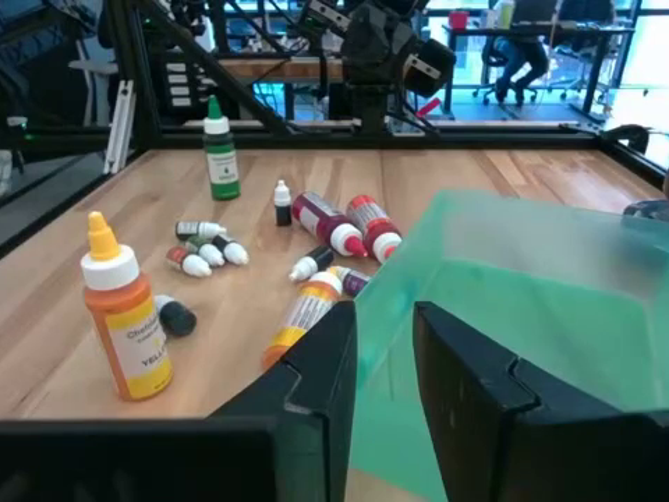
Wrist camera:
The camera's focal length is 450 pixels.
the spot at (528,459) camera distance	5.6 centimetres
camera-to-spot at (219,137) distance	52.2 centimetres
farther item, the spot at (654,223) vs the spot at (468,354)	The spot at (654,223)
estimated 3D distance, the spot at (337,474) to the spot at (600,271)	36.3 centimetres
depth of the spot at (456,227)	39.9 centimetres
